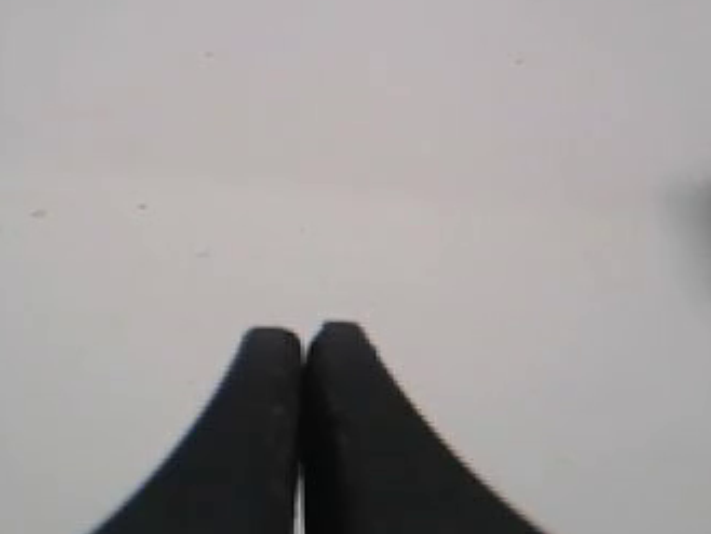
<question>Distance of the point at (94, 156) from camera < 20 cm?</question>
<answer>no</answer>
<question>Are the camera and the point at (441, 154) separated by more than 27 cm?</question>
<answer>yes</answer>
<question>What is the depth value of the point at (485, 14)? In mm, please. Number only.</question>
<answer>609</answer>
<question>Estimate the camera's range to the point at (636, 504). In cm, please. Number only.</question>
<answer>34.3</answer>
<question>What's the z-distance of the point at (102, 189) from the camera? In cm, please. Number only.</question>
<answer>44.9</answer>
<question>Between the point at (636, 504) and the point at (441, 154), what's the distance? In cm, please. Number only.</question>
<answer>19.8</answer>
